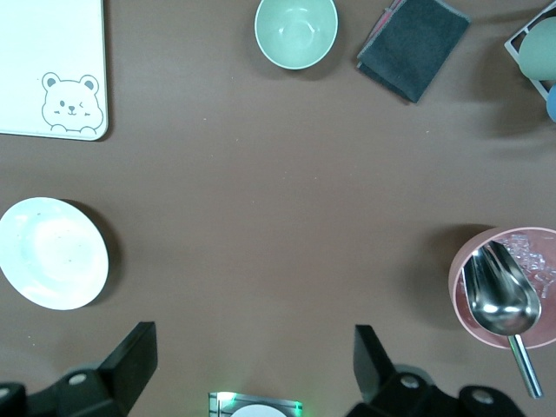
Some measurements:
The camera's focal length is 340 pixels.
[request] How far is the surface at (x=451, y=237) from me, looking through this camera? Tell me briefly.
[reply] 582 millimetres, roughly.
[request] Estimate the camera's range to the surface at (x=371, y=294). Tell me briefly.
[reply] 621 millimetres, roughly.
[request] What's the camera depth reading for the surface at (x=248, y=187)? Tell me briefly.
[reply] The depth is 598 millimetres.
[request] What's the as-the-crow-flies distance from the surface at (x=244, y=115) to the surface at (x=248, y=187)? Tell me briefly.
[reply] Somewhere around 124 millimetres.
[request] Depth check: is the surface at (x=187, y=404) in front of the surface at (x=244, y=115) from the camera's point of view? True or false?
[reply] False.
[request] How far off is the surface at (x=531, y=344) from whoever took this picture? Tell me briefly.
[reply] It's about 521 millimetres away.
